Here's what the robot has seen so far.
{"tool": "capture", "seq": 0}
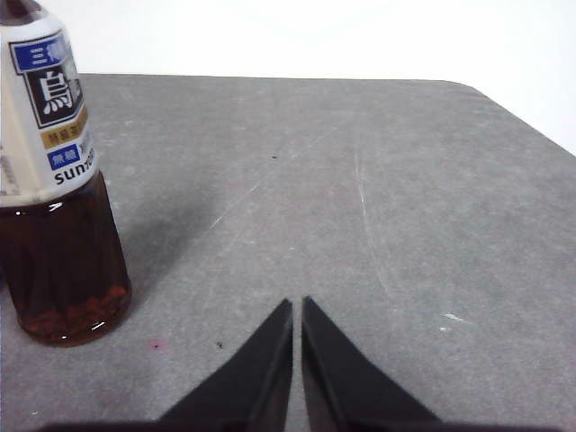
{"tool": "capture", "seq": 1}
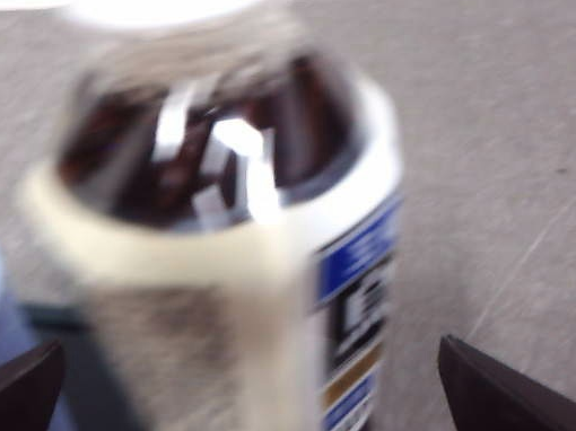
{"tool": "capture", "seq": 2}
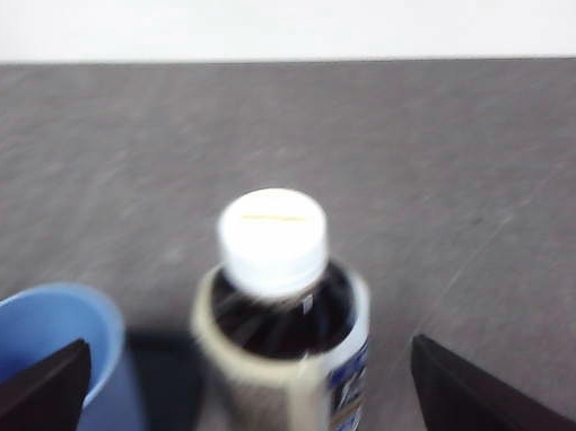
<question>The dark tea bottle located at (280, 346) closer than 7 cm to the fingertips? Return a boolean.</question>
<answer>True</answer>
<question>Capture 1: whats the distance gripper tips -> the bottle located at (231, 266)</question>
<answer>Around 6.4 cm.</answer>
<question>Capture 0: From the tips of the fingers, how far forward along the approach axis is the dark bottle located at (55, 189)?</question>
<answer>Around 6.0 cm.</answer>
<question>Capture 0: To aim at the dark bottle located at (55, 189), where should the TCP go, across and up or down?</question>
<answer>Left by 10.1 cm / up by 2.0 cm.</answer>
